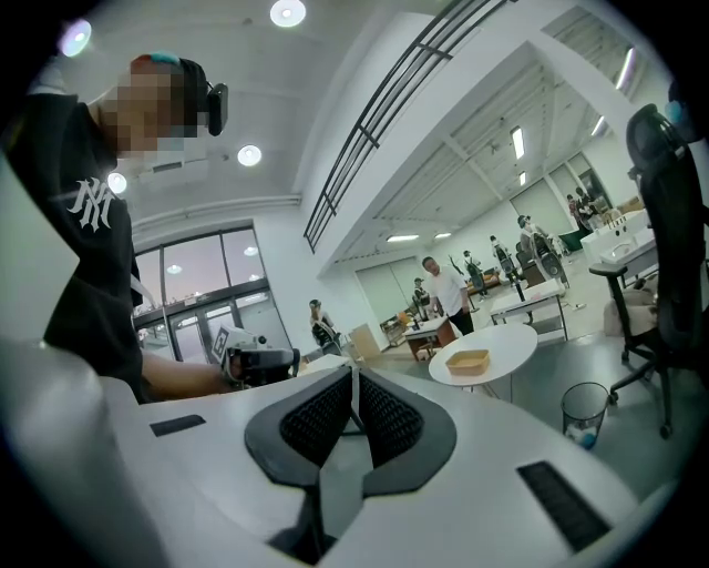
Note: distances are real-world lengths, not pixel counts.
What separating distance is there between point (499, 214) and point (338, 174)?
5493 millimetres

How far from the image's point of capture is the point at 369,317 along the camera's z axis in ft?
15.409

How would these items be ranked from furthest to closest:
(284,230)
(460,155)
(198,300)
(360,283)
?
1. (360,283)
2. (284,230)
3. (198,300)
4. (460,155)

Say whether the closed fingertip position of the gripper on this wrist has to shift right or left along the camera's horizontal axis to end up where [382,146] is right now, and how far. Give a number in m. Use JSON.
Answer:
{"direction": "right", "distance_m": 0.355}

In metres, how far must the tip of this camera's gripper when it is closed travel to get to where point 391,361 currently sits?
3.301

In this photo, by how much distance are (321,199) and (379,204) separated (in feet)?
5.509

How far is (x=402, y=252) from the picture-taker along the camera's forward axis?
6.328m

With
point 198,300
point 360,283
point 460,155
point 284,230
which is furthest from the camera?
point 360,283

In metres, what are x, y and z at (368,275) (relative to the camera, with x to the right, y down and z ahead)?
(0.428, -0.390, 5.254)

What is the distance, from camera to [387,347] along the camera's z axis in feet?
15.171

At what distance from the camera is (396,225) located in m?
3.779

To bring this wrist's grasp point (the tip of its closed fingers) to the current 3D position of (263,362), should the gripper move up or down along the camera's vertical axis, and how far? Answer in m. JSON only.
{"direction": "down", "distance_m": 0.060}

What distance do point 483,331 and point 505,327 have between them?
0.133m

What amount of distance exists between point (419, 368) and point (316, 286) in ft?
10.068

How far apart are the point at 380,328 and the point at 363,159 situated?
4112 millimetres

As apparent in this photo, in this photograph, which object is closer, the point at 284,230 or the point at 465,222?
the point at 284,230

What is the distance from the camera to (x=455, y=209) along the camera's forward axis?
409.3 centimetres

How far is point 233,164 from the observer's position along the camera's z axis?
2922 millimetres

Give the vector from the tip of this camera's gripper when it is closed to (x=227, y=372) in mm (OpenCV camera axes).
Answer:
(-210, 91, 121)

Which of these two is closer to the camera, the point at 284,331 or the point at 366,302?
the point at 284,331

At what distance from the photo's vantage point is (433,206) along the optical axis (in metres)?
3.544

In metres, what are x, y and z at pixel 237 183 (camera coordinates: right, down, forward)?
(-3.060, -2.730, 3.430)

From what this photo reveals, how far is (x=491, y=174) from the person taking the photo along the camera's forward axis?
2.786m

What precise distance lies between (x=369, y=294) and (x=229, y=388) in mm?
4829

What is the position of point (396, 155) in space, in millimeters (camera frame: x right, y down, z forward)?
(481, -1543, 1629)

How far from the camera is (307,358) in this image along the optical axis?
10.214 feet

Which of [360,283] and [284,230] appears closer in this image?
[284,230]
